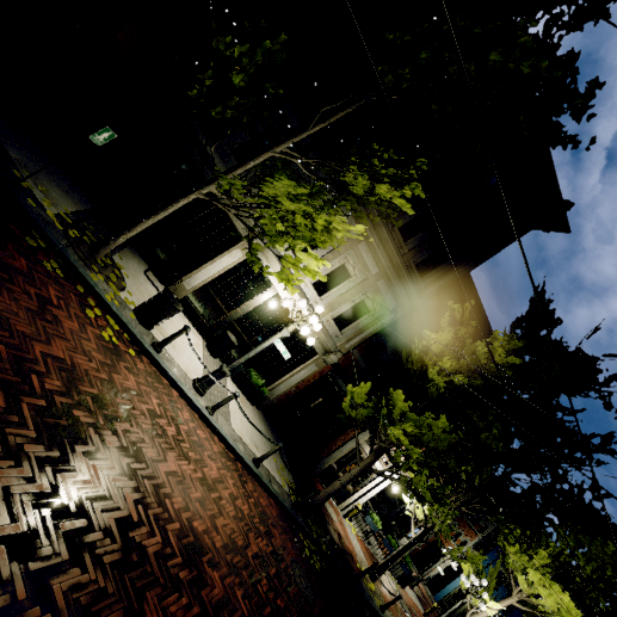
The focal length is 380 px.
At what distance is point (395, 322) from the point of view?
49.1ft

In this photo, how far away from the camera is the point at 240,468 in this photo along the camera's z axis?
9.36 metres

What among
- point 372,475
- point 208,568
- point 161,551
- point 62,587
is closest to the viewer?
point 62,587

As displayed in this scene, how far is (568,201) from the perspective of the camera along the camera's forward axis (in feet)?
46.9

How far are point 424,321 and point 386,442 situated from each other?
578cm

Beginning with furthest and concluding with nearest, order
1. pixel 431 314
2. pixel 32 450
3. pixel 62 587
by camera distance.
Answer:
pixel 431 314, pixel 32 450, pixel 62 587

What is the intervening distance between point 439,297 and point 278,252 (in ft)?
23.0

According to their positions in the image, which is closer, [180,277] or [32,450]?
[32,450]

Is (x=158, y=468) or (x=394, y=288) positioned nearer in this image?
(x=158, y=468)

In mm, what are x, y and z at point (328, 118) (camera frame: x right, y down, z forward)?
(478, -4259, 8563)

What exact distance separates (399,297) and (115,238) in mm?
9663

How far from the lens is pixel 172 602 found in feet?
15.1

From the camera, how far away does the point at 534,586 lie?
595 inches

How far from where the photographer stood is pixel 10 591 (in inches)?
123

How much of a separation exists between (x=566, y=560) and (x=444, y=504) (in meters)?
9.14

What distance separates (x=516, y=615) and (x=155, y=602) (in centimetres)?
3729

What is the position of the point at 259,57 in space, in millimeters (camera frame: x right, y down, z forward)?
(-795, -4172, 6421)

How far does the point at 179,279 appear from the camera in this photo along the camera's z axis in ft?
40.5

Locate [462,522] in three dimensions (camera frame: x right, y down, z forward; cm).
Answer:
(1547, 2136, 3729)

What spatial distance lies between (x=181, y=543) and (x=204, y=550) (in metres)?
0.57

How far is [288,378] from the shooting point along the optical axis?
1419 cm

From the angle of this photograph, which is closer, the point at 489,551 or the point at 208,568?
the point at 208,568

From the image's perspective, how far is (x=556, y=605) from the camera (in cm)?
1436
